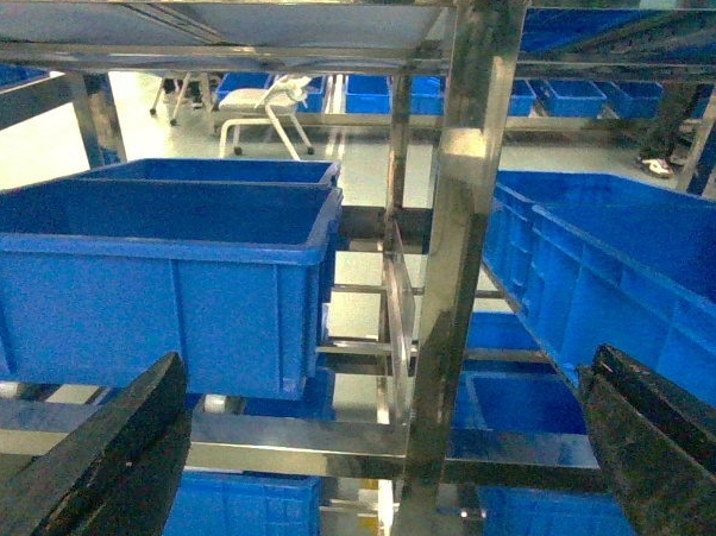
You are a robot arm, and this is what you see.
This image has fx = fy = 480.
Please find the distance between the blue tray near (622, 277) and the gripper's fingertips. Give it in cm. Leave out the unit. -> 43.2
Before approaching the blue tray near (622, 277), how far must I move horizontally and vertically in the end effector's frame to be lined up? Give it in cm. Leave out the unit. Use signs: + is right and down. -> (25.4, 17.4)
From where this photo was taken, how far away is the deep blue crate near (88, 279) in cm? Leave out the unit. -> 46.2
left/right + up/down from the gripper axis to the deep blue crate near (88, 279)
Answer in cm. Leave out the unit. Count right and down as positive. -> (-25.4, 18.2)
